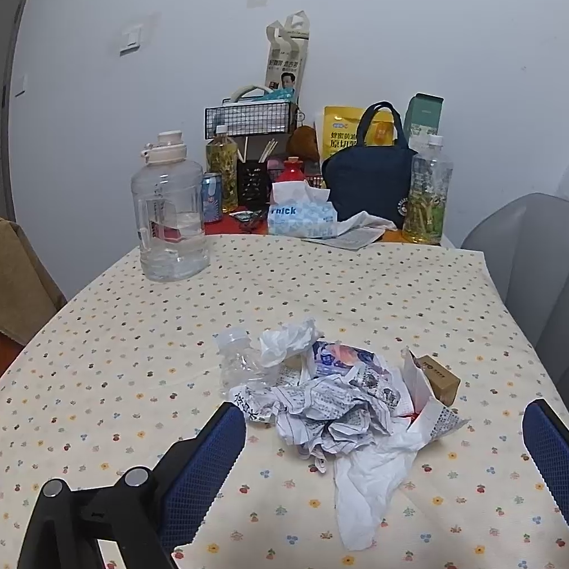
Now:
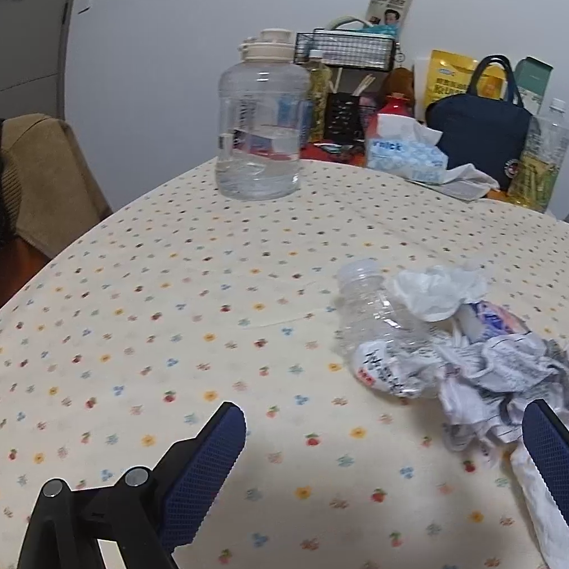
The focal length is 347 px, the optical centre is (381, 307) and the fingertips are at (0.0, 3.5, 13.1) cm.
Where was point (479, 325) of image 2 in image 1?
[314, 365]
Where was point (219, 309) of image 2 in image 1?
[146, 375]
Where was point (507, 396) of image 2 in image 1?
[328, 422]
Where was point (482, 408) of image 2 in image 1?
[307, 432]
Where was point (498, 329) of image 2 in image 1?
[329, 365]
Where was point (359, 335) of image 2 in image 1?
[233, 382]
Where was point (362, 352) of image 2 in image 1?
[232, 394]
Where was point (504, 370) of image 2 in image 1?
[321, 404]
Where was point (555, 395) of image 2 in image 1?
[364, 419]
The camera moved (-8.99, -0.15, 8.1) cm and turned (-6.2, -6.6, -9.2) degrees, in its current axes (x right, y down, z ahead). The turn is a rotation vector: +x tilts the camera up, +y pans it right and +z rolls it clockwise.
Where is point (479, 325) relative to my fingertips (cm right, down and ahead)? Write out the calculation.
Same point in image 1: (314, 365)
Lens distortion: small
Without the rotation = (314, 365) rotated by (6.2, 6.6, 9.2) degrees = (350, 318)
Parallax in x = 350 − 479 = -129 px
Pixels from centre = 350 − 381 = -31 px
Depth = (focal length × move right − pixels from centre × move ahead) / parallax = (347 × (-8.99) − (-31) × 8.1) / (-129) = (-3119.53 − (-251.1)) / (-129) = -2868.43 / (-129) = 22.2 cm
Right of the camera ≈ 6.5 cm
Down from the camera ≈ 1.2 cm
From the fingertips = (right, down, depth) − fingertips = (6.5, 1.2, 22.2) − (0.0, 3.5, 13.1) = (6.5, -2.3, 9.1) cm
If I closed now, would that point be between the fingertips? no
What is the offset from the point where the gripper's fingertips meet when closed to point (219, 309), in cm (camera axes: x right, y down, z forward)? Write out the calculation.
Same point in image 1: (146, 375)
Lens distortion: too large to triangulate
Estimated depth ≈ 23.9 cm
Right of the camera ≈ -12.1 cm
Down from the camera ≈ 0.1 cm
From the fingertips = (right, down, depth) − fingertips = (-12.1, 0.1, 23.9) − (0.0, 3.5, 13.1) = (-12.1, -3.4, 10.8) cm
If I closed now, would that point be between the fingertips? no
